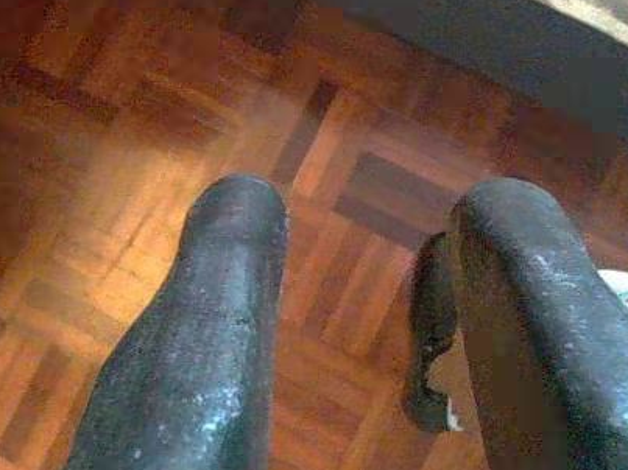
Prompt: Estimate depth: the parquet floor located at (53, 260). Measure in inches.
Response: 27 inches

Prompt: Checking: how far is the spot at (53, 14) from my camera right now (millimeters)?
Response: 691 millimeters

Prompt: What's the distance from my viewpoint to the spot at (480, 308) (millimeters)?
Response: 88 millimeters

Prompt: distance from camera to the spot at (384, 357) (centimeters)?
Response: 67 centimeters

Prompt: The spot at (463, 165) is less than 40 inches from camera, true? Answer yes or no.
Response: Yes

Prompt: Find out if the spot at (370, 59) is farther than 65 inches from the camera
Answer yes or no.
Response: No

